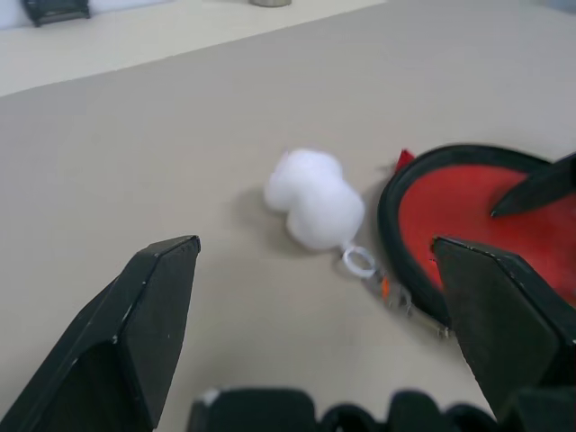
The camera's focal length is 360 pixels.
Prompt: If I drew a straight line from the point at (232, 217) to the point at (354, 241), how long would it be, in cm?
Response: Roughly 8.1 centimetres in a straight line.

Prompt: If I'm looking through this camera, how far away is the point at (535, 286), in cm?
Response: 6.7 centimetres from the camera.

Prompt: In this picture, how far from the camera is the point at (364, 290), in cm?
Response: 20.2 centimetres, roughly.

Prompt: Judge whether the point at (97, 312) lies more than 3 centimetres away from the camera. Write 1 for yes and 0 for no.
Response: 1

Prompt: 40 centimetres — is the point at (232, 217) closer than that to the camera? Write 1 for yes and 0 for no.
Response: 1

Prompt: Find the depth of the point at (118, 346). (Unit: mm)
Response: The point at (118, 346) sits about 58 millimetres away.

